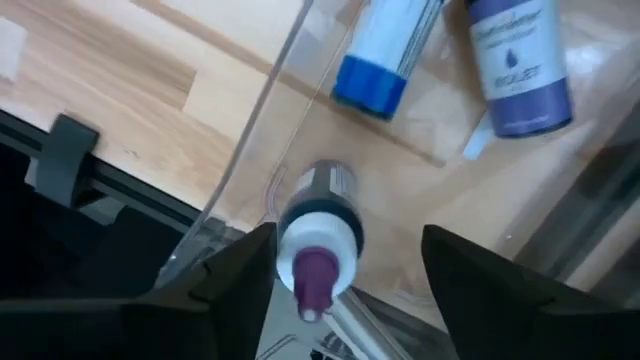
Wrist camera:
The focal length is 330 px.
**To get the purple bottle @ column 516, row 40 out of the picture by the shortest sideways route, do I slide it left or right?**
right

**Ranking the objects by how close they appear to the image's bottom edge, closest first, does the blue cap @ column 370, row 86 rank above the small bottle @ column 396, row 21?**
yes

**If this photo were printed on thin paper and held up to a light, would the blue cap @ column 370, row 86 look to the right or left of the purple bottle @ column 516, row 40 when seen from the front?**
left

